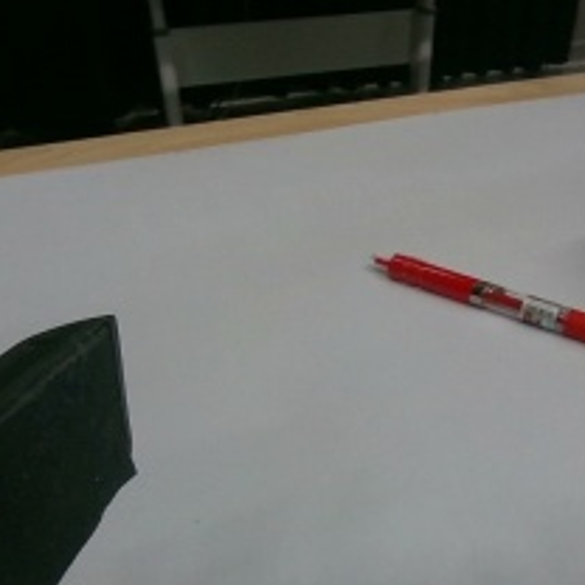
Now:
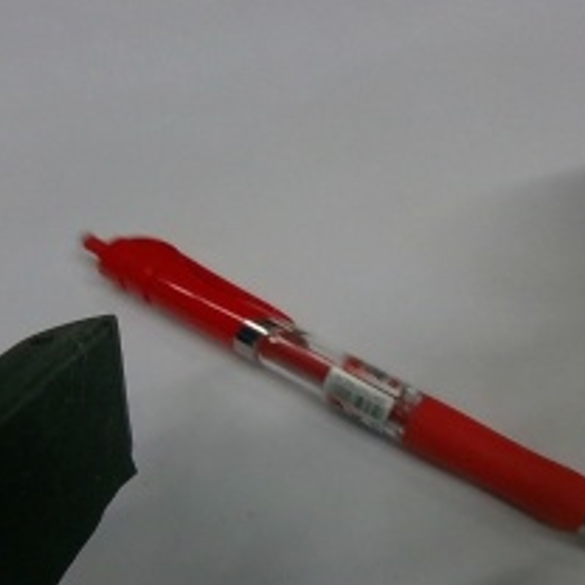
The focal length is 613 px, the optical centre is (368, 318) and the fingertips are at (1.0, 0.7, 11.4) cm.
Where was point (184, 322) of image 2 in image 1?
[436, 293]
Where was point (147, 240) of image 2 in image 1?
[409, 256]
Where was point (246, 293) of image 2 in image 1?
[470, 275]
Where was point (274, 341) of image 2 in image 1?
[490, 292]
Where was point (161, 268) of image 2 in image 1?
[426, 267]
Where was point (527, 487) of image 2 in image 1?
out of view
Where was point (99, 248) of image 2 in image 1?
[385, 262]
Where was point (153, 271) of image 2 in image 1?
[423, 268]
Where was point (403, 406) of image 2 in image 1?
[562, 314]
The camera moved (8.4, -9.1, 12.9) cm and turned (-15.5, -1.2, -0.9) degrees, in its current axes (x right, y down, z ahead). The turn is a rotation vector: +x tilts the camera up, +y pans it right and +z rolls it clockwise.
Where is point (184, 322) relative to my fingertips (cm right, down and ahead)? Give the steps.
Match in image 1: (436, 293)
Lens distortion: small
With the camera's turn undone = (436, 293) rotated by (15.5, 1.2, 0.9) degrees = (455, 122)
Shift in x = 455 - 184 = 271 px
Pixels from centre = 455 - 368 = 87 px
Depth = (focal length · move right - pixels from centre · move ahead) / shift = (613 · 8.4 - 87 · 12.9) / 271 = (5149.2 - 1122.3) / 271 = 4026.9 / 271 = 14.9 cm
Right of the camera = (x - centre x) · depth / focal length = (184 - 368) · 14.9 / 613 = -4.5 cm
Down from the camera = (y - centre y) · depth / focal length = (322 - 318) · 14.9 / 613 = 0.1 cm
From the fingertips = (right, down, depth) - fingertips = (-4.5, 0.1, 14.9) - (1.0, 0.7, 11.4) = (-5.5, -0.6, 3.5) cm
Is that point where the fingertips would close? no
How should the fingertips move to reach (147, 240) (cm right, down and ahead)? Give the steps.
Match in image 1: (409, 256)
Lens distortion: small
With the camera's turn undone = (409, 256) rotated by (15.5, 1.2, 0.9) degrees = (428, 80)
Shift in x = 428 - 147 = 281 px
Pixels from centre = 428 - 368 = 60 px
Depth = (focal length · move right - pixels from centre · move ahead) / shift = (613 · 8.4 - 60 · 12.9) / 281 = (5149.2 - 774) / 281 = 4375.2 / 281 = 15.6 cm
Right of the camera = (x - centre x) · depth / focal length = (147 - 368) · 15.6 / 613 = -5.6 cm
Down from the camera = (y - centre y) · depth / focal length = (240 - 318) · 15.6 / 613 = -2.0 cm
From the fingertips = (right, down, depth) - fingertips = (-5.6, -2.0, 15.6) - (1.0, 0.7, 11.4) = (-6.6, -2.7, 4.2) cm
Is that point where the fingertips would close? no
